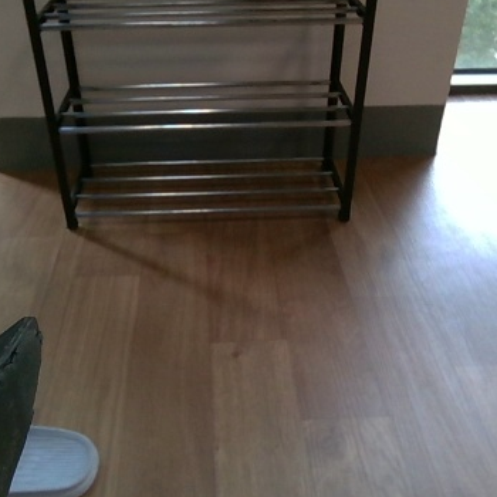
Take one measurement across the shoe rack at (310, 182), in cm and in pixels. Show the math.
True span ≈ 53.5 cm
Edge pixels: (31, 46), (371, 46)
Span in pixels = 371 - 31 = 340 px
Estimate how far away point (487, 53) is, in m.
1.513
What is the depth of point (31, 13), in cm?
84.4
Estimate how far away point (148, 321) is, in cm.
80.7
